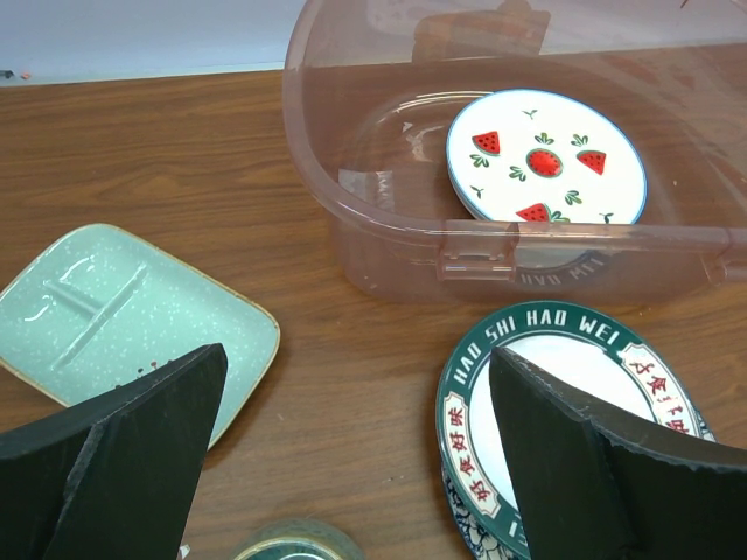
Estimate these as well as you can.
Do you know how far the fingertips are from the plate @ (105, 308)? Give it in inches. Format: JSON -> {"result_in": 12.2}
